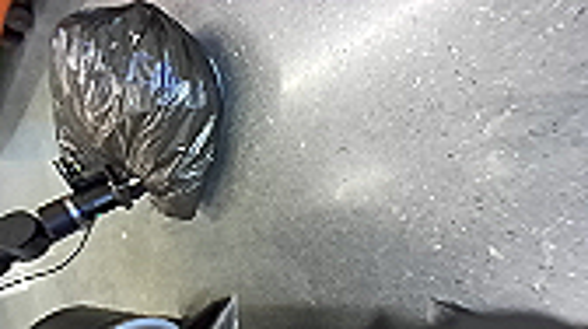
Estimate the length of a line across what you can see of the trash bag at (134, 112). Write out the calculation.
Physical size ≈ 25.5 cm
Opposite edges: (54, 112), (218, 112)
Size in pixels = 218 − 54 = 164 px
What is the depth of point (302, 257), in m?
0.485
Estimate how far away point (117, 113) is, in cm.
43.9
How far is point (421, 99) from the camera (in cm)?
35.7
